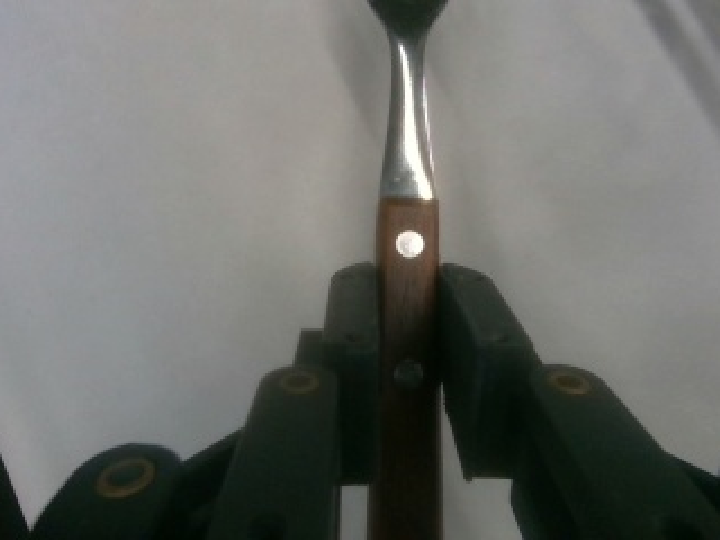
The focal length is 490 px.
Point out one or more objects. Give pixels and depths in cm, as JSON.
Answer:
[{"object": "fork", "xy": [406, 239], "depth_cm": 9.0}]

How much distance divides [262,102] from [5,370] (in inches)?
4.12

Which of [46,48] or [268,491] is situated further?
[46,48]

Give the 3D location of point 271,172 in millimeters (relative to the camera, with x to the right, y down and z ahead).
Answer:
(-25, -28, 141)

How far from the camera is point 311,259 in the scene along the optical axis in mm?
137

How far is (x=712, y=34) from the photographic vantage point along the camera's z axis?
5.59 inches

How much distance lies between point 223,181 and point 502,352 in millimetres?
100

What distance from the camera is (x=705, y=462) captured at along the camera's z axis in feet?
0.417

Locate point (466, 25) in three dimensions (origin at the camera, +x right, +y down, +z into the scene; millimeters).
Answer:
(32, -73, 145)

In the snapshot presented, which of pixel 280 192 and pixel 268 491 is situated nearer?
pixel 268 491

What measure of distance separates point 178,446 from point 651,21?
7.17 inches

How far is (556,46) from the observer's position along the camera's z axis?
143mm

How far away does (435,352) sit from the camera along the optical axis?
89 millimetres

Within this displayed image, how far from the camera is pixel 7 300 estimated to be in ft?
0.456

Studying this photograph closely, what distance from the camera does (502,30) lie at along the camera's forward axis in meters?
0.144

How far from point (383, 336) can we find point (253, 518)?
0.155ft

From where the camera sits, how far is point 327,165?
0.141 metres
